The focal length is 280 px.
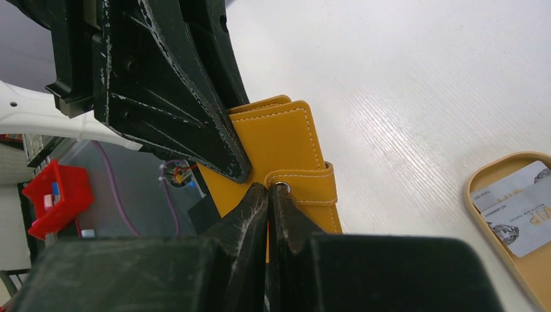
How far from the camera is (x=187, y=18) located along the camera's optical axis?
13.8cm

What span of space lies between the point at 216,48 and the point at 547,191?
1.284 ft

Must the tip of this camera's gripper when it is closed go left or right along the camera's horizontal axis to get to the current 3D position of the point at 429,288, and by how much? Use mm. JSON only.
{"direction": "right", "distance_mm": 19}

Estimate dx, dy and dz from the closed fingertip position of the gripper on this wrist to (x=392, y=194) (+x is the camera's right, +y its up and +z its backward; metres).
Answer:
(0.177, -0.040, -0.261)

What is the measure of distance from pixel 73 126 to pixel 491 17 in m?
0.612

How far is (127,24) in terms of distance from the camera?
0.394 ft

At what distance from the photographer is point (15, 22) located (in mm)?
506

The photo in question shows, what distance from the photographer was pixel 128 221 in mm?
619

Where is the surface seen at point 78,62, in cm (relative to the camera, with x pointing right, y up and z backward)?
(-9.1, 4.3, -12.9)

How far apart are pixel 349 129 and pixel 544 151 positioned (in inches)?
9.54

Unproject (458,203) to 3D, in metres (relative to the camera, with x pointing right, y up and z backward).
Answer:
(0.249, -0.065, -0.373)

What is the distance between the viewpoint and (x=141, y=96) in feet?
0.465

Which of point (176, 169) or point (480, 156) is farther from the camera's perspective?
point (176, 169)

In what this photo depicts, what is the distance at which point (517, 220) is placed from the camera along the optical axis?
1.046 ft

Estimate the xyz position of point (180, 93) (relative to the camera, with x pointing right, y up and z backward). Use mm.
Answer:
(-45, 30, -137)

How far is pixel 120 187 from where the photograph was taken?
667mm

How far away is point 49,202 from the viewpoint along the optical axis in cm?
69.7

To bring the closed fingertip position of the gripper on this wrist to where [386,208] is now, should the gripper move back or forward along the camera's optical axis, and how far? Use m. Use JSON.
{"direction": "forward", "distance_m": 0.261}

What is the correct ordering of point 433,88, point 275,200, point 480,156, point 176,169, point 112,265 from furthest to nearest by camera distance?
point 176,169 > point 433,88 > point 480,156 > point 275,200 > point 112,265

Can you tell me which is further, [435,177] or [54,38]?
[435,177]

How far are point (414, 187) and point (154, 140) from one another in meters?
0.368

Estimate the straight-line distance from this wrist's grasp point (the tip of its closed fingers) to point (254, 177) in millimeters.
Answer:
11

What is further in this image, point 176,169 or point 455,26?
point 176,169

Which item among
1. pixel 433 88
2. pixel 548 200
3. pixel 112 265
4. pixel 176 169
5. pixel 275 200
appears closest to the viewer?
pixel 112 265

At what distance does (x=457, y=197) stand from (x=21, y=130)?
0.584 m

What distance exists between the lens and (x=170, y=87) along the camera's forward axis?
13.7 cm

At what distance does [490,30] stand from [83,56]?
0.496 meters
